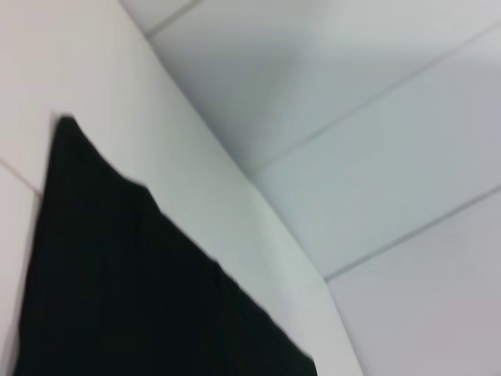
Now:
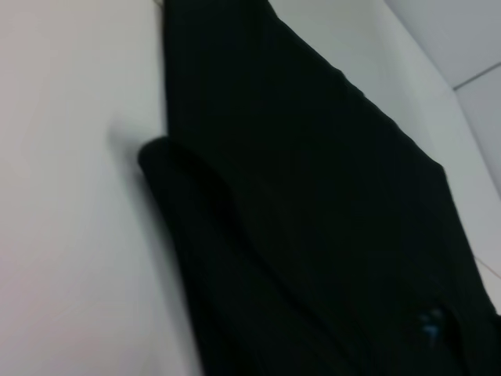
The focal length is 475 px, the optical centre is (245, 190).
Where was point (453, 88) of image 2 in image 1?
[325, 278]
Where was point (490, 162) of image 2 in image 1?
[358, 350]
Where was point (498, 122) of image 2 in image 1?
[362, 311]
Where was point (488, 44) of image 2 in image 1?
[350, 240]
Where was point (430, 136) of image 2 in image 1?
[300, 323]
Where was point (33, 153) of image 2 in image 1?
out of view
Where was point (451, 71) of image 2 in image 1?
[320, 261]
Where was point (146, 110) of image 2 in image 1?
out of view
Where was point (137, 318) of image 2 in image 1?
out of view
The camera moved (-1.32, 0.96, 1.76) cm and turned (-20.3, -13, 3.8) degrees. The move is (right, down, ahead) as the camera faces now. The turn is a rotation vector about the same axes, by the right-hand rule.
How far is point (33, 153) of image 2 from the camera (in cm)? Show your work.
In image 1: out of view, so can't triangulate
Estimated depth: about 19.3 cm
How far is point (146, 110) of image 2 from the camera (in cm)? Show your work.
In image 1: out of view, so can't triangulate
Estimated depth: about 25.8 cm
